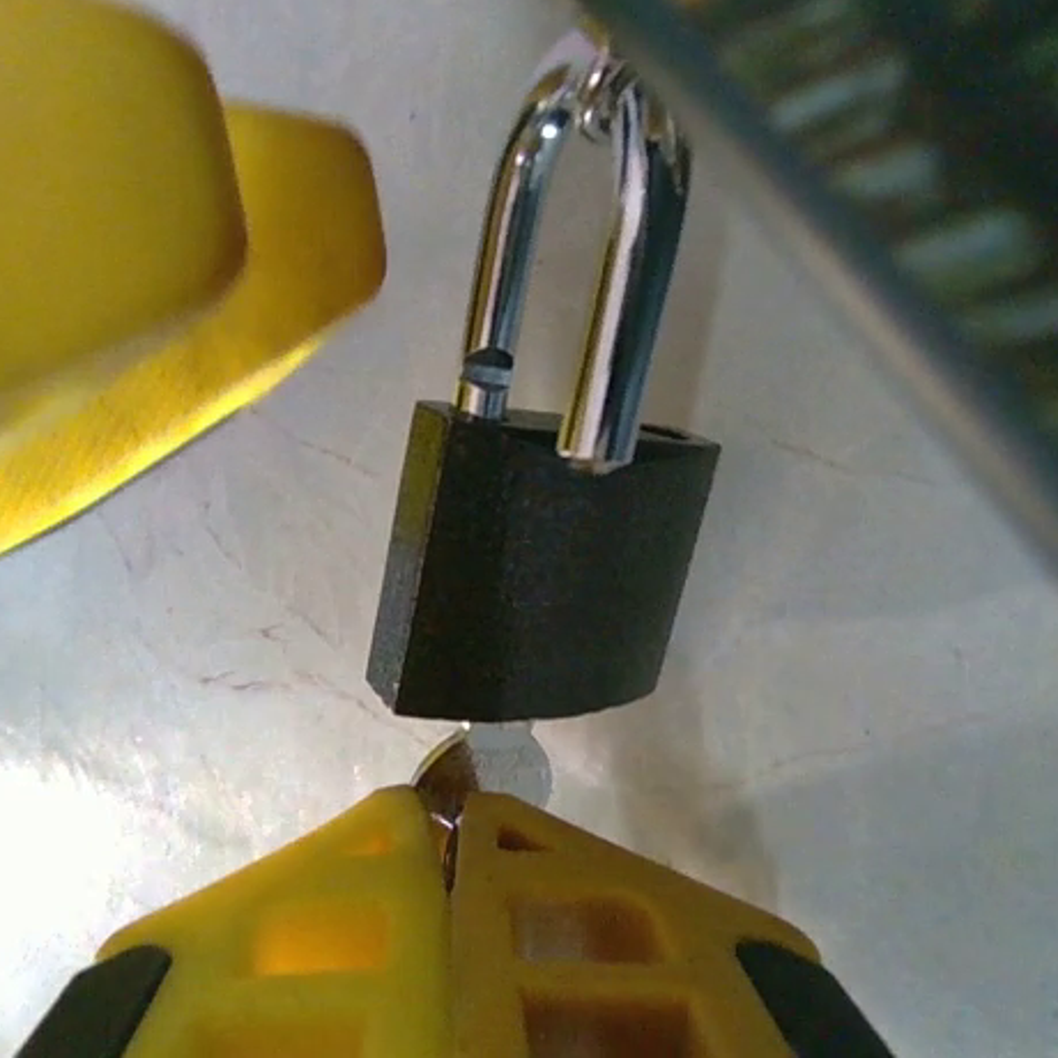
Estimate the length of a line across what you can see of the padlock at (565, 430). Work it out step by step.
Actual size ≈ 6.0 cm
Opposite edges: (504, 720), (640, 83)
Size in the image = sqrt((640 - 504)^2 + (720 - 83)^2) = 651 px
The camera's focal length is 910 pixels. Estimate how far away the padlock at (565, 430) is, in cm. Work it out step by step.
Distance from the camera = focal length * actual size / size in the image = 910 * 6.0 / 651 = 8.4 cm
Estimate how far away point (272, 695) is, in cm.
14.6
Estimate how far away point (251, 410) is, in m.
0.15
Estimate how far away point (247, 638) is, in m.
0.15
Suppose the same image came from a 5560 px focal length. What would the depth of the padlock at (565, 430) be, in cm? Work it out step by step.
Distance from the camera = focal length * actual size / size in the image = 5560 * 6.0 / 651 = 51.2 cm
